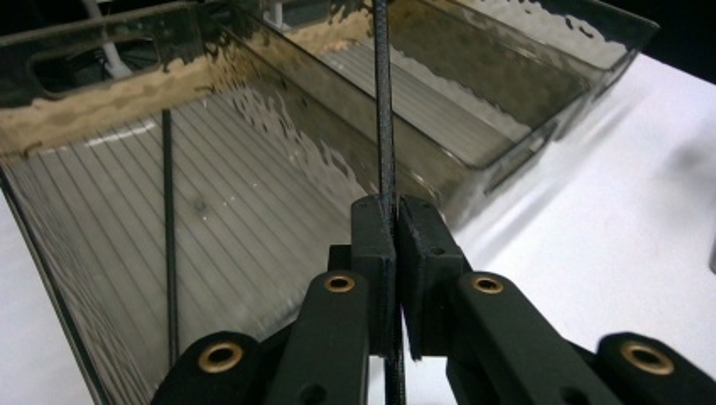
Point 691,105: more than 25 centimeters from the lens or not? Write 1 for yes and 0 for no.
1
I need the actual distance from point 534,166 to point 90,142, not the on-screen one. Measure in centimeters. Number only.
36.3
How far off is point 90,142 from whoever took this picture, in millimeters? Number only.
279
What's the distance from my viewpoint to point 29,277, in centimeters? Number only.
21.0
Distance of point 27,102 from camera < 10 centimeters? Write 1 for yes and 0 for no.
0
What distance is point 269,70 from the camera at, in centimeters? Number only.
24.4
